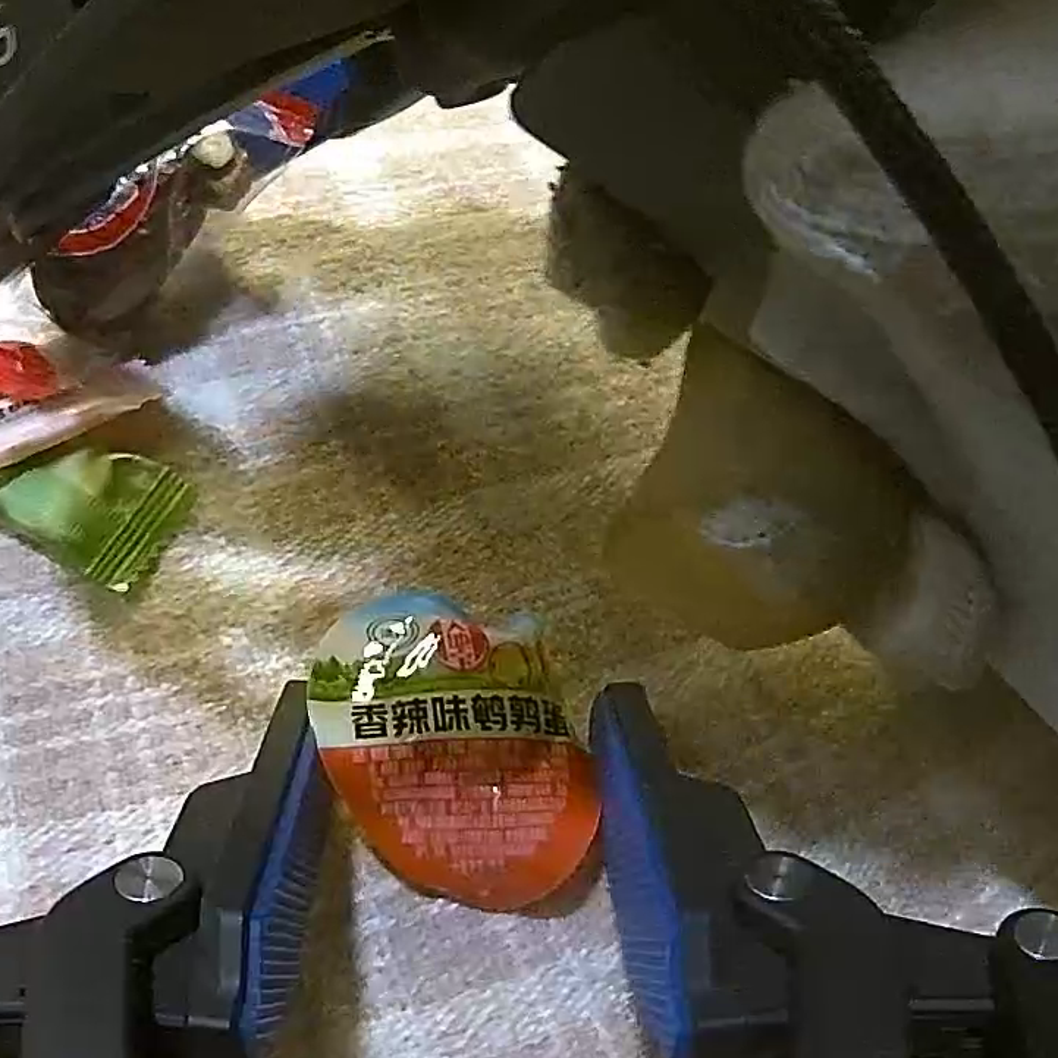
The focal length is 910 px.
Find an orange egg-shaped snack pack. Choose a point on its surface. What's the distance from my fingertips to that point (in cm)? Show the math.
Where the fingertips would meet: at (462, 712), depth: about 13.1 cm
Orange egg-shaped snack pack: at (461, 762), depth: about 10.6 cm
Ahead = object depth - fingertip depth = 10.6 - 13.1 = -2.5 cm
Right of the fingertips: about 0.0 cm
Down from the fingertips: about 0.0 cm
Total distance = sqrt(ahead^2 + right^2 + down^2) = sqrt((-2.5)^2 + 0.0^2 + 0.0^2) = 2.5 cm
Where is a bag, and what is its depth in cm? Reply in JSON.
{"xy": [131, 250], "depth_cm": 16.0}
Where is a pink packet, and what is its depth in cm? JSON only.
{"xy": [28, 424], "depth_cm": 14.8}
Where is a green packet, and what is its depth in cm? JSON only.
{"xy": [84, 508], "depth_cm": 14.3}
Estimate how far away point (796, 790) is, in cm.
12.7
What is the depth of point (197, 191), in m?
0.168
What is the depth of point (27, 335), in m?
0.172
